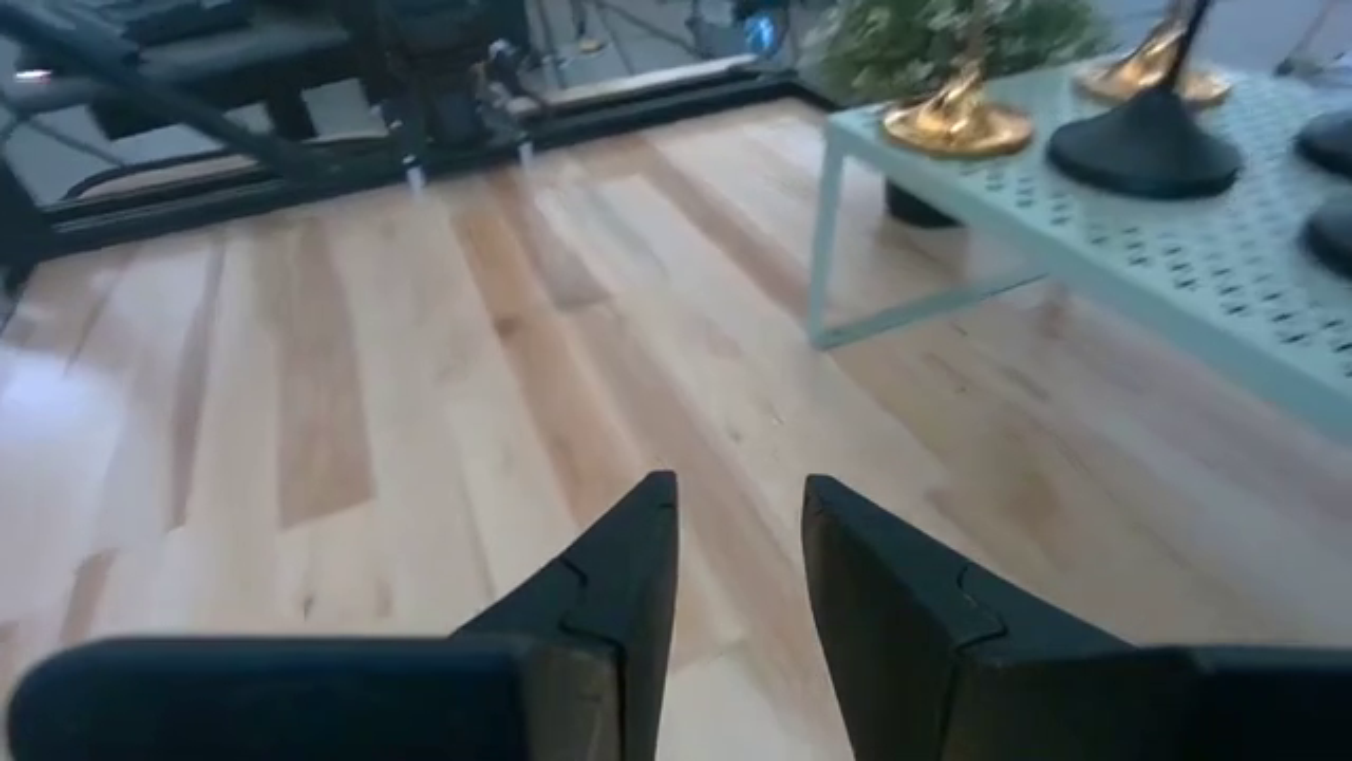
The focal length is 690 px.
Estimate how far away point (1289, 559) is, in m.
0.28
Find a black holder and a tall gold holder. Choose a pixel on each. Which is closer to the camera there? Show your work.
Black holder: at (1137, 151), depth ≈ 25.5 cm
Tall gold holder: at (1114, 81), depth ≈ 33.0 cm
Depths: 25.5 < 33.0
Answer: black holder
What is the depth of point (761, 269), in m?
0.48
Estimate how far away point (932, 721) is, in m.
0.06
